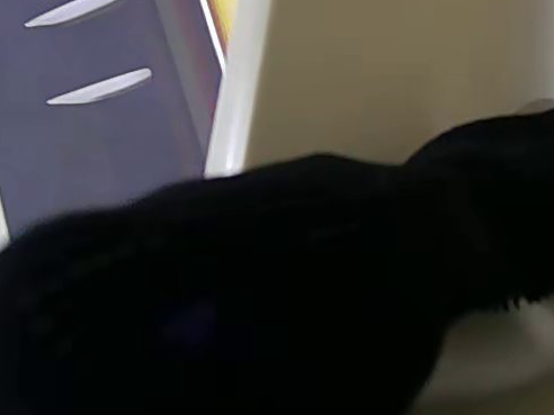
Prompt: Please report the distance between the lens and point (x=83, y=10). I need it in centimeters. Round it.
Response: ~45 cm

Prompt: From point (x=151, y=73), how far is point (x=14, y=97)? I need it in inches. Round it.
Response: ~4 in

